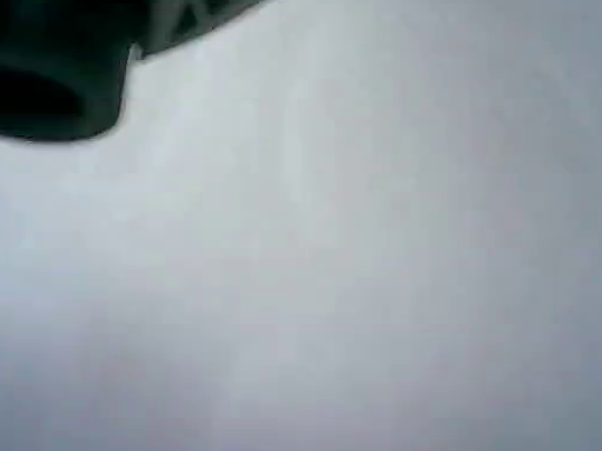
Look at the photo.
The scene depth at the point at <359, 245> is 0.195 m.
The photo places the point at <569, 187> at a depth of 0.181 m.
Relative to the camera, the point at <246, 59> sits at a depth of 0.158 m.
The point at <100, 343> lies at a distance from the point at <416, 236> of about 0.137 m.
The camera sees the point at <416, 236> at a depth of 0.192 m.
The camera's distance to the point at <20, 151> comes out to 0.176 m.
